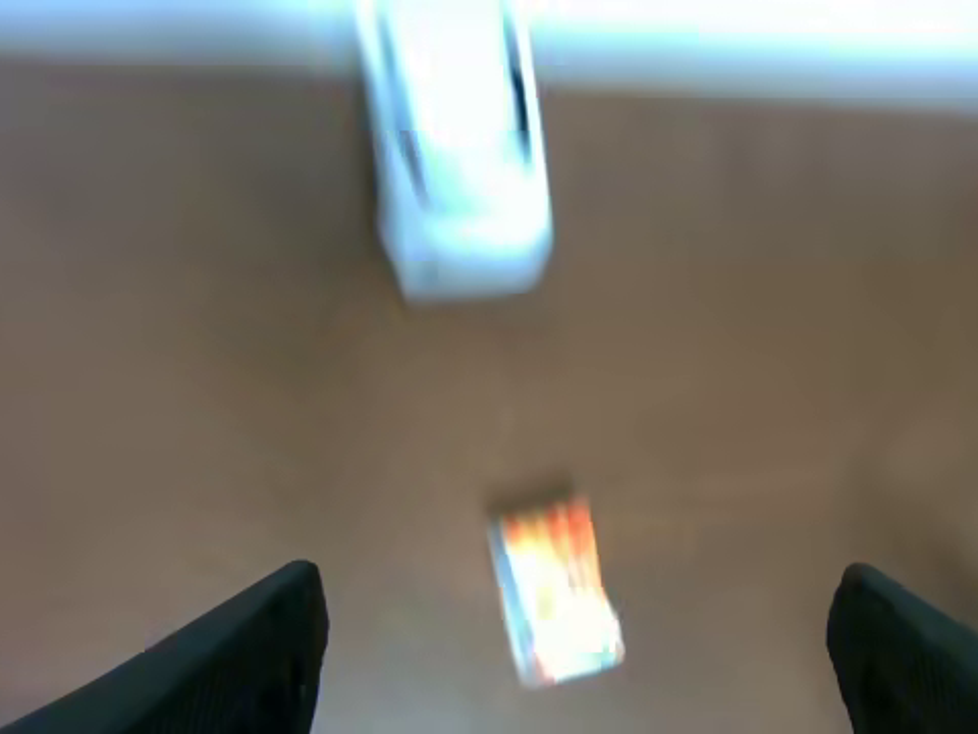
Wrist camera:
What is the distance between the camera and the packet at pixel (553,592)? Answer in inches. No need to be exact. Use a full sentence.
The camera sees the packet at pixel (553,592) at a depth of 13in.
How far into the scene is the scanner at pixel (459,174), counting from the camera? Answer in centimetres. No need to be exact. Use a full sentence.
The depth of the scanner at pixel (459,174) is 33cm.
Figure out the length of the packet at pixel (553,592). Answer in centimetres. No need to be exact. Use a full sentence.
The estimated length of the packet at pixel (553,592) is 10cm.
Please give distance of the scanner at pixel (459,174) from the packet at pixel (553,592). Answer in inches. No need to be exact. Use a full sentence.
Between the scanner at pixel (459,174) and the packet at pixel (553,592), the distance is 8in.
